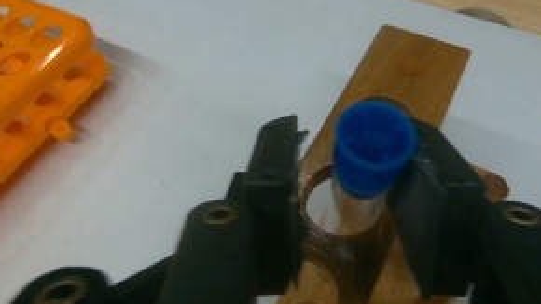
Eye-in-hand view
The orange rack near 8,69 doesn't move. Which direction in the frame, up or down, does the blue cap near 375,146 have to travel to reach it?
up

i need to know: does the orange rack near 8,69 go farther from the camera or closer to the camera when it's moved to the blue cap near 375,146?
closer

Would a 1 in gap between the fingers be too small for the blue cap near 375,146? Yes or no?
no

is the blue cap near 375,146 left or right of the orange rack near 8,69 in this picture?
right

